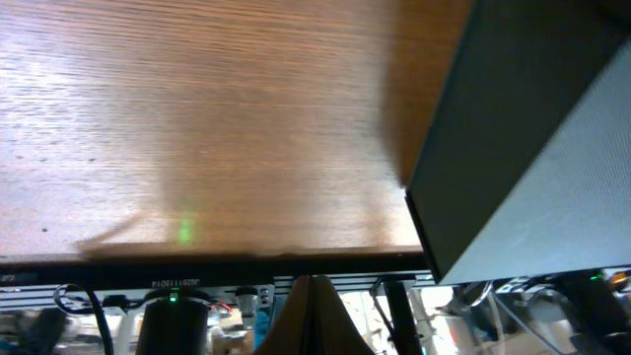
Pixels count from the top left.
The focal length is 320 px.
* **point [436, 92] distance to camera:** 19.5 cm
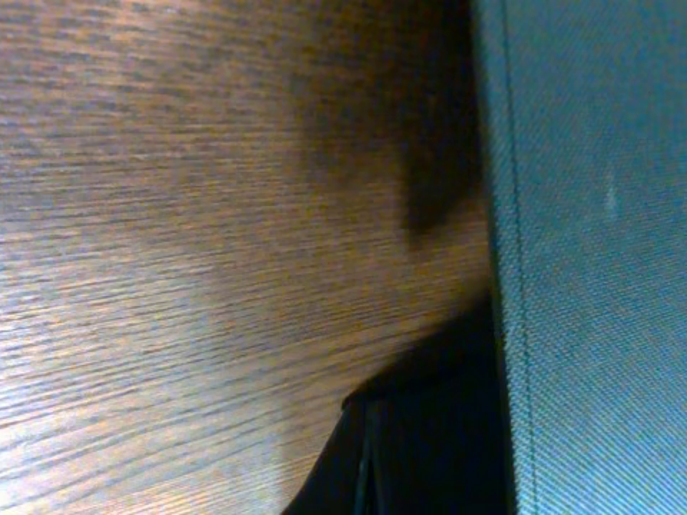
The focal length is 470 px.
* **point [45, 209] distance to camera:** 8.2 cm
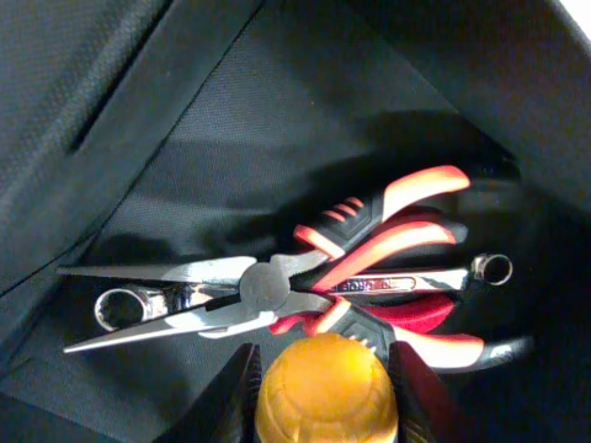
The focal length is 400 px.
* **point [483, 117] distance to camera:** 14.1 cm
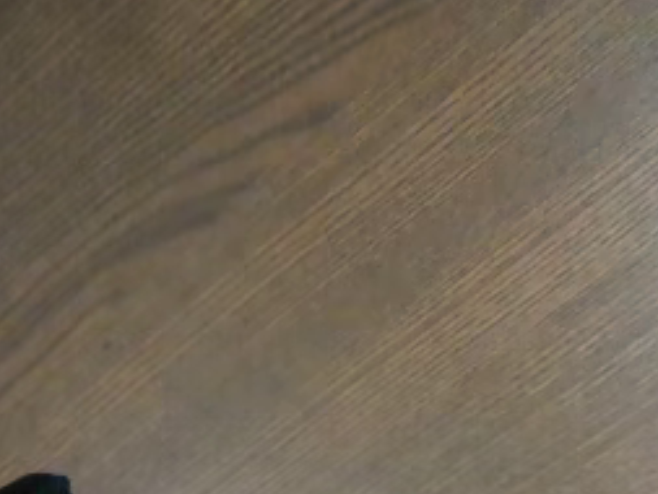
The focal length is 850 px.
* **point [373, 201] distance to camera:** 27.7 cm
